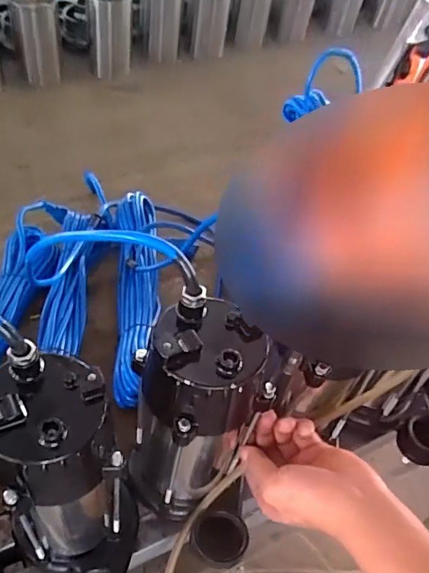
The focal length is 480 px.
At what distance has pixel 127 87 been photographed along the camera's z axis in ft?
3.734

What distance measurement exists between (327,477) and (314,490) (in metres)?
0.016

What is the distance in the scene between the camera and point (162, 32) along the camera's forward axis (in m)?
1.193

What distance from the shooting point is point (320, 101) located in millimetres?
862

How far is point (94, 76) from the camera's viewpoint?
1153 millimetres

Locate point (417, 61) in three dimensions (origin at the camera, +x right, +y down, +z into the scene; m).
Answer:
(0.078, -0.083, 0.230)

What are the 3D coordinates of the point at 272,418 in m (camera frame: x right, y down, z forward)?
(0.049, 0.118, 0.412)

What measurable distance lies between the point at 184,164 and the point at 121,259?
1.093 ft

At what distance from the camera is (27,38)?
3.416 feet

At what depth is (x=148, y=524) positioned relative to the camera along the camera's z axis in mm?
460

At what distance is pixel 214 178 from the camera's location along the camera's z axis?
3.059 feet

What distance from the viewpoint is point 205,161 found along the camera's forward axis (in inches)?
37.49

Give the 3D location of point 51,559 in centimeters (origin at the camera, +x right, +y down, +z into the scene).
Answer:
(-15.3, 25.5, 39.0)

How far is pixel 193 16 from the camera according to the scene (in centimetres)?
130.3

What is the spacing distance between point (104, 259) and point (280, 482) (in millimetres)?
444

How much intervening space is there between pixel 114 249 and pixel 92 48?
2.000 feet

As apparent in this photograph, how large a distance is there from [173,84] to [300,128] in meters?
0.410
